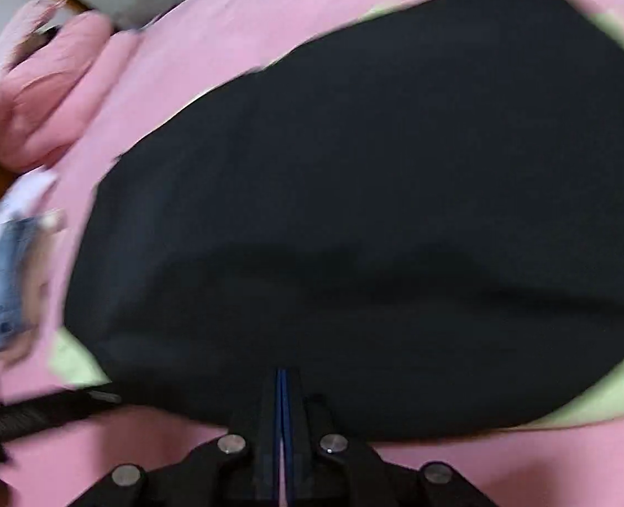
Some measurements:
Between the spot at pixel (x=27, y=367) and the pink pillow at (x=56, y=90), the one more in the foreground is the spot at pixel (x=27, y=367).
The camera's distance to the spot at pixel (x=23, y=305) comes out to 0.40 metres.
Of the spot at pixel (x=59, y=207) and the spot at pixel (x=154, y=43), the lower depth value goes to the spot at pixel (x=59, y=207).
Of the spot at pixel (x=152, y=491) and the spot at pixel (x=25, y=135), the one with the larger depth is the spot at pixel (x=25, y=135).
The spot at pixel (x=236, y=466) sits 0.07 metres from the camera.
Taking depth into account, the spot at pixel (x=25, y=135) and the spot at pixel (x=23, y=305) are 0.81 metres apart.
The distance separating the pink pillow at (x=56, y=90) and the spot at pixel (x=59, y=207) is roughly 0.49 metres.
